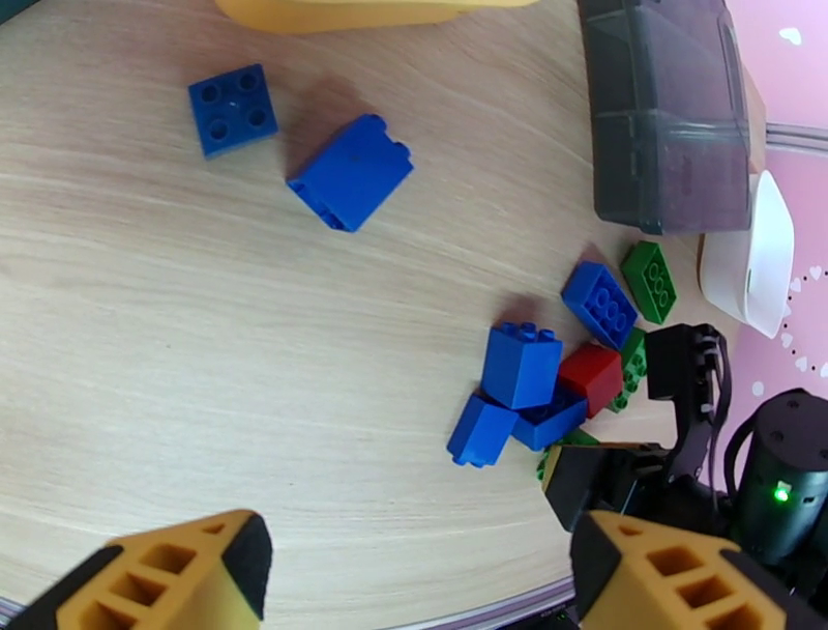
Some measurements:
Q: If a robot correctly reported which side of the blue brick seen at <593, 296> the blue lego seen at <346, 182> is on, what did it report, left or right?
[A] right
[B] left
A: B
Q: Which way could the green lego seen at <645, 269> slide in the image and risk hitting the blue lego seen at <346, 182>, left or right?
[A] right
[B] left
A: B
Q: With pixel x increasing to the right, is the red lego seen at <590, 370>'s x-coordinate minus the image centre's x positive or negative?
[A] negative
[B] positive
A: B
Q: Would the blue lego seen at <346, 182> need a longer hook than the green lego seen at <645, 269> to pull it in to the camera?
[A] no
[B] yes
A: A
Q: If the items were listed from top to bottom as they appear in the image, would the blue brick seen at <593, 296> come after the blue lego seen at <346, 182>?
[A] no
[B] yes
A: B
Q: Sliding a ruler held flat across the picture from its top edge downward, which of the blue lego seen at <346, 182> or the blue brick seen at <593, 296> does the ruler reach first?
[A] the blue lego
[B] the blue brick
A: A
